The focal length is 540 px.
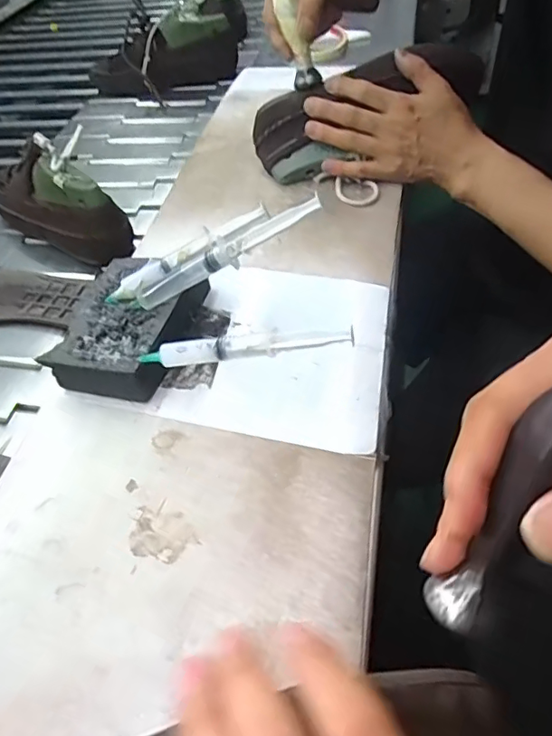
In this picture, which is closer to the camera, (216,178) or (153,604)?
(153,604)

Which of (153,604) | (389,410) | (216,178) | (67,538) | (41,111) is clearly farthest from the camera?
(41,111)

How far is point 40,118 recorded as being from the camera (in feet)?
3.069

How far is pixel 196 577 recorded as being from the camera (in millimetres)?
312

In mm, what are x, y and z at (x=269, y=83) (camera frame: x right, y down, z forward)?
(-10, -419, 794)

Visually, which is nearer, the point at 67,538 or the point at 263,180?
the point at 67,538

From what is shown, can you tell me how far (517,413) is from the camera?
19.3 centimetres

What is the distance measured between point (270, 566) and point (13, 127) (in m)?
0.922

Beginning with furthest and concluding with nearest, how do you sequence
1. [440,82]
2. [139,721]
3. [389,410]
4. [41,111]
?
[41,111], [440,82], [389,410], [139,721]

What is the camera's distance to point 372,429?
0.368m

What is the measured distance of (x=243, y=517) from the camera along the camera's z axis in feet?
1.091

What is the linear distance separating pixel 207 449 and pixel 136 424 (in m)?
0.059

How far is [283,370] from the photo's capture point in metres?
0.409

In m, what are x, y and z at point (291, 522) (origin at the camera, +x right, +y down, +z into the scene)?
(0.010, 0.093, 0.327)

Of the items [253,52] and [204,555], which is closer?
[204,555]

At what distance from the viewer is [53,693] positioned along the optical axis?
0.279m

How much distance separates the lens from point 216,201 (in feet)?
1.917

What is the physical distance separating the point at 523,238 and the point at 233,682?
0.490 metres

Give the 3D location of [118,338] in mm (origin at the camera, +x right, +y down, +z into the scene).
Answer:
(-119, -22, 408)

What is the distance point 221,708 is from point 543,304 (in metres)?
0.660

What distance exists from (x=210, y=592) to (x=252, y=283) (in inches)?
10.56

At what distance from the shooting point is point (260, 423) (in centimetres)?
37.8

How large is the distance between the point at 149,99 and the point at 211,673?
0.938 meters
